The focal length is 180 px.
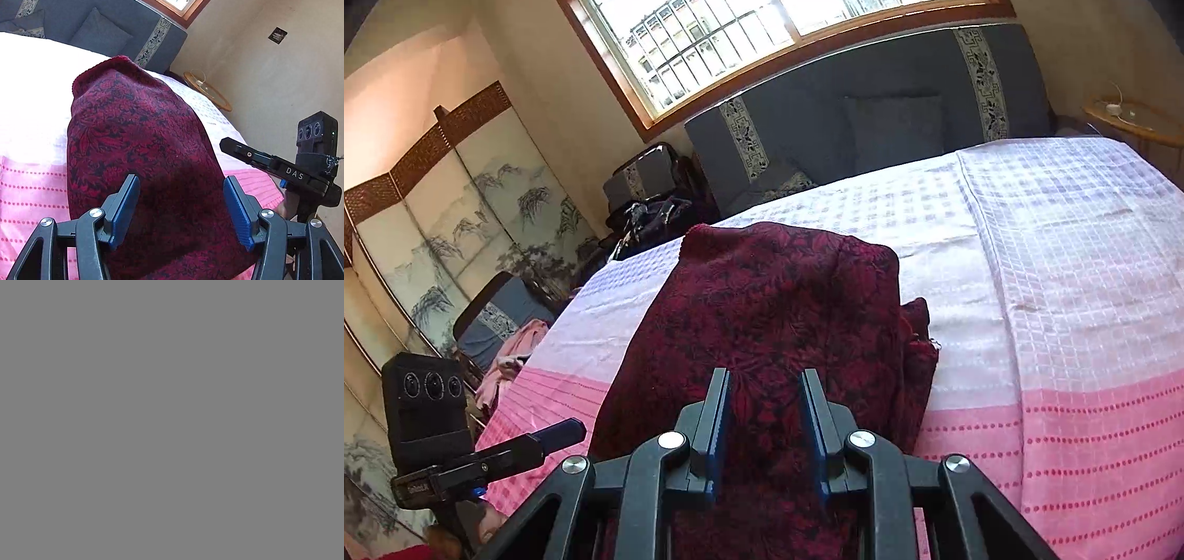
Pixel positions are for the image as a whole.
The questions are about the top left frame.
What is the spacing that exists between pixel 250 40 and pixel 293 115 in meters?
1.002

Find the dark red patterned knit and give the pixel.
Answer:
(137,144)

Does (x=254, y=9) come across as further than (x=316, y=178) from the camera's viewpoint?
Yes

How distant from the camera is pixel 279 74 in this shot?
4.758 feet

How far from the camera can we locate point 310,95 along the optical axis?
1.229m

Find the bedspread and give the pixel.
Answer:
[7,98]

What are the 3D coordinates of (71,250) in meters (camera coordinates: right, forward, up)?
(-0.115, 0.147, -0.125)

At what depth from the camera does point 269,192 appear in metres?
0.571

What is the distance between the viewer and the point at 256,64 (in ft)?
5.334

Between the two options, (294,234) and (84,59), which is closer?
(294,234)

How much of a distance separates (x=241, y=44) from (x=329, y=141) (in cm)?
204.4

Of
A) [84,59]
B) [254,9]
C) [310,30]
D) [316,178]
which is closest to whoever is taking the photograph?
[316,178]

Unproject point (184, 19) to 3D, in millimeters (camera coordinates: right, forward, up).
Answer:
(105, 1407, 1146)

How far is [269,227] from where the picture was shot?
64mm

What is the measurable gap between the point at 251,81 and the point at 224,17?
76.2 centimetres

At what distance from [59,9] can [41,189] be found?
1216 millimetres

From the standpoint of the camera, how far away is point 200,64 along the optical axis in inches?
73.49

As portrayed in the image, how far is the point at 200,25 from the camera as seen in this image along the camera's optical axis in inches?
59.15

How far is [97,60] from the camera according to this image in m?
0.496
